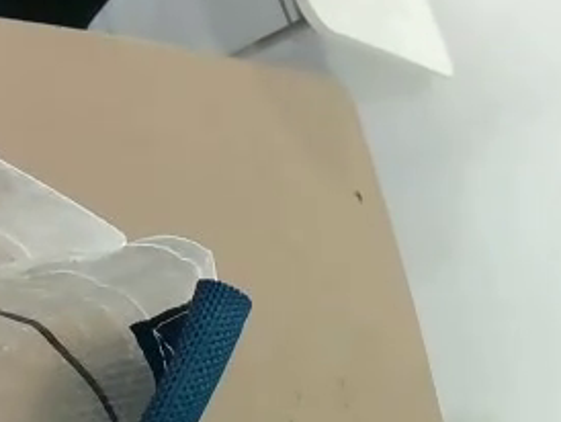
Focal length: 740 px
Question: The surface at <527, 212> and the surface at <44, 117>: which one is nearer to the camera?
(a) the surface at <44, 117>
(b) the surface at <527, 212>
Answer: a

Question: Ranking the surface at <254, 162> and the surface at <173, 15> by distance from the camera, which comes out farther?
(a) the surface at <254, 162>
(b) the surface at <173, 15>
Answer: b

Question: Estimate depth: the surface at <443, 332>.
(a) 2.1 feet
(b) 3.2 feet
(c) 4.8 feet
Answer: c

